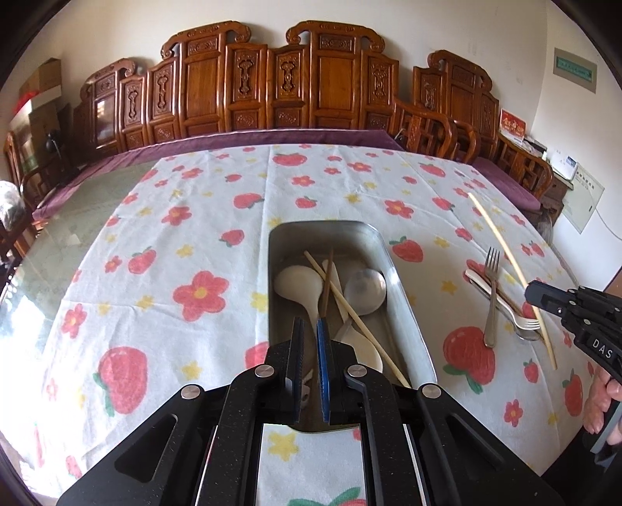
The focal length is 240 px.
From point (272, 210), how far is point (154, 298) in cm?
22.2

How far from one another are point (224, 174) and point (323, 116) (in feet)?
2.908

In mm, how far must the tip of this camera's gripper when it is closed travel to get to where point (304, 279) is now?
121

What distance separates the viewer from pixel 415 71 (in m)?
0.929

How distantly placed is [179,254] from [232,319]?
0.138 m

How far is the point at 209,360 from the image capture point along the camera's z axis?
20.5 cm

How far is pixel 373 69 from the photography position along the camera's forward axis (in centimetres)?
93.4

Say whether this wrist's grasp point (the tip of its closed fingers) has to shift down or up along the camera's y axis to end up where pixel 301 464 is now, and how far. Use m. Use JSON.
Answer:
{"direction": "down", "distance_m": 0.129}

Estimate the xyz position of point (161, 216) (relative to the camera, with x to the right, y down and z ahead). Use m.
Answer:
(-0.264, -0.085, 0.358)

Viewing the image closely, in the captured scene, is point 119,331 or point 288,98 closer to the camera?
point 119,331

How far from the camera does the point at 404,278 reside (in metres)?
0.290

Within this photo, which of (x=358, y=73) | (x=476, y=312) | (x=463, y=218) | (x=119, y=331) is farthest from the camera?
(x=358, y=73)

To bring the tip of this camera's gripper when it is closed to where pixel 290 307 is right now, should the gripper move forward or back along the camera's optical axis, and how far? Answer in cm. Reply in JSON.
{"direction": "forward", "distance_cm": 12.0}

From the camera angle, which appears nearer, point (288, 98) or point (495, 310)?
point (495, 310)

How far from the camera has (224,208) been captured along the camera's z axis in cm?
37.4

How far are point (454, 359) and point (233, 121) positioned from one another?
133.2cm

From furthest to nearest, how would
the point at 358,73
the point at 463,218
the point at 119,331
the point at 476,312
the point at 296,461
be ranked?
1. the point at 358,73
2. the point at 463,218
3. the point at 476,312
4. the point at 119,331
5. the point at 296,461

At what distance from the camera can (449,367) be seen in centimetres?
20.7

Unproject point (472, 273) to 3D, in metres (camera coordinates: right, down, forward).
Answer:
(0.235, 0.012, 0.291)

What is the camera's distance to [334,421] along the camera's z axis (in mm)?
62

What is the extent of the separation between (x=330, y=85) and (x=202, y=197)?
104.4 centimetres

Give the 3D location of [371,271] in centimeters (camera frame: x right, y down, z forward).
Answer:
(6.5, 0.7, 25.1)

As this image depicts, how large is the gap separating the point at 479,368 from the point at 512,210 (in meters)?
0.528

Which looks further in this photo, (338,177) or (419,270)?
(338,177)

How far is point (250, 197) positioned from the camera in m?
0.400

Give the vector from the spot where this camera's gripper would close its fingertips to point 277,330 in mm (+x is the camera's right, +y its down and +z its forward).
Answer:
(-33, 30, 99)

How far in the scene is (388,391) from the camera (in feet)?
0.211
